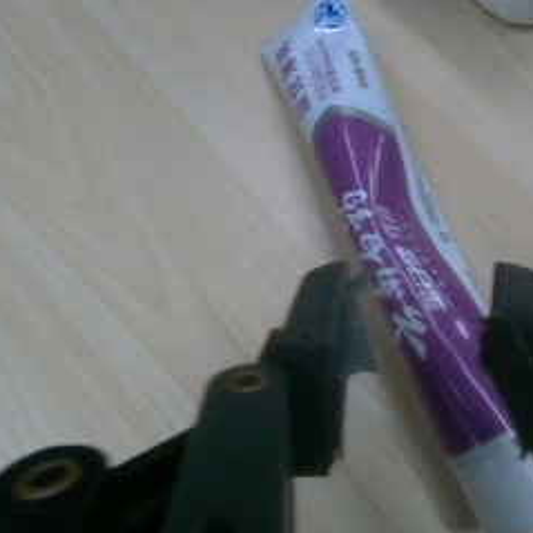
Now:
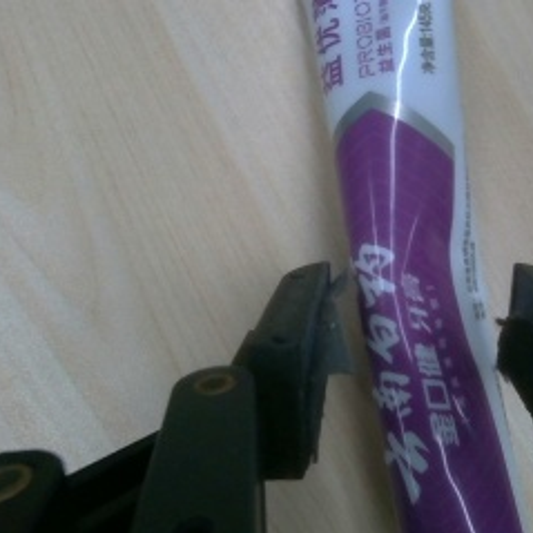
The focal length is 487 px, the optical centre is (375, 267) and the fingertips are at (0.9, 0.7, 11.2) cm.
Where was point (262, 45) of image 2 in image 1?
[253, 114]
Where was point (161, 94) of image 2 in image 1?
[190, 155]
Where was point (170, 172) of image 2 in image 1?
[204, 203]
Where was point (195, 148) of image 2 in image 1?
[218, 184]
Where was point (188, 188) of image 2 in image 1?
[219, 211]
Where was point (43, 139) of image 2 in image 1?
[113, 198]
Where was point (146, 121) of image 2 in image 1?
[181, 174]
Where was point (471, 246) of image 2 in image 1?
[427, 196]
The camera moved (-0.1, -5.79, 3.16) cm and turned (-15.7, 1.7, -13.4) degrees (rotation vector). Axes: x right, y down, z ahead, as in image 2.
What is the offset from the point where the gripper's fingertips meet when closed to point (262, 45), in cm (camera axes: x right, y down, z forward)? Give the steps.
Same point in image 1: (253, 114)
Lens distortion: small
Corrected for the turn = (253, 114) rotated by (15.7, -1.7, 13.4) degrees = (280, -83)
Disparity in y = -83 - 45 = -128 px
Pixels from centre = -83 - 267 = -350 px
Depth = (focal length * move down - pixels from centre * move ahead) / disparity = (487 * (-5.79) - (-350) * 3.16) / (-128) = (-2819.73 - (-1106)) / (-128) = -1713.73 / (-128) = 13.4 cm
Right of the camera = (x - centre x) * depth / focal length = (262 - 375) * 13.4 / 487 = -3.1 cm
Down from the camera = (y - centre y) * depth / focal length = (45 - 267) * 13.4 / 487 = -6.1 cm
Offset = (right, down, depth) - fingertips = (-3.1, -6.1, 13.4) - (0.9, 0.7, 11.2) = (-4.0, -6.8, 2.2) cm
If I closed now, would that point be between the fingertips? no
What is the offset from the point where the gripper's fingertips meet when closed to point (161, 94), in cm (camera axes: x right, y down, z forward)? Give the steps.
Same point in image 1: (190, 155)
Lens distortion: small
Corrected for the turn = (190, 155) rotated by (15.7, -1.7, 13.4) degrees = (201, -50)
Disparity in y = -50 - 94 = -144 px
Pixels from centre = -50 - 267 = -317 px
Depth = (focal length * move down - pixels from centre * move ahead) / disparity = (487 * (-5.79) - (-317) * 3.16) / (-144) = (-2819.73 - (-1001.72)) / (-144) = -1818.01 / (-144) = 12.6 cm
Right of the camera = (x - centre x) * depth / focal length = (161 - 375) * 12.6 / 487 = -5.5 cm
Down from the camera = (y - centre y) * depth / focal length = (94 - 267) * 12.6 / 487 = -4.5 cm
Offset = (right, down, depth) - fingertips = (-5.5, -4.5, 12.6) - (0.9, 0.7, 11.2) = (-6.4, -5.2, 1.4) cm
If I closed now, would that point be between the fingertips? no
